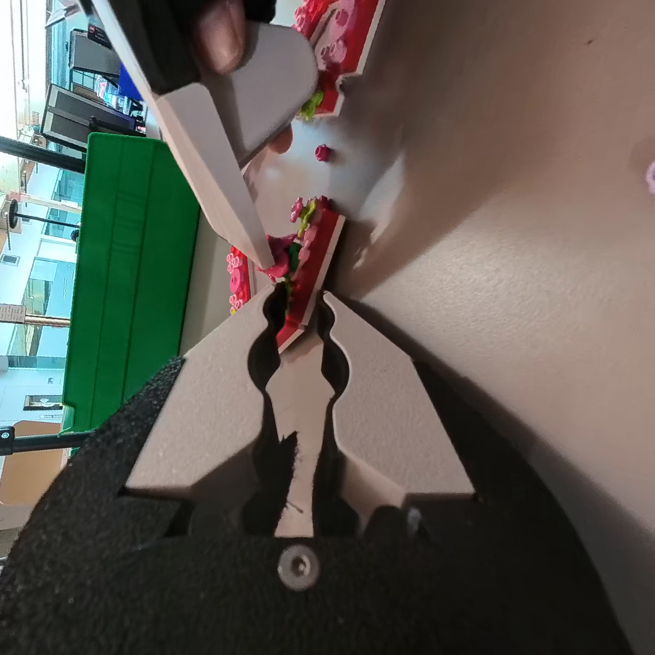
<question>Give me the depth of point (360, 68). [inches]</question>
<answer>5.5 in</answer>
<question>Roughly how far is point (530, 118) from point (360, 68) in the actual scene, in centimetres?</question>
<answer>7.8 cm</answer>
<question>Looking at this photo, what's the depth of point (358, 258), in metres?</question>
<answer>0.141 m</answer>
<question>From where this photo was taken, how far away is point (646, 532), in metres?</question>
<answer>0.069 m</answer>
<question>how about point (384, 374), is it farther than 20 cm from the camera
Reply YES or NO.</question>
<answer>NO</answer>
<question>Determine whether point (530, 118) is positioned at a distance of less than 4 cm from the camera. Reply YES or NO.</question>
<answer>NO</answer>
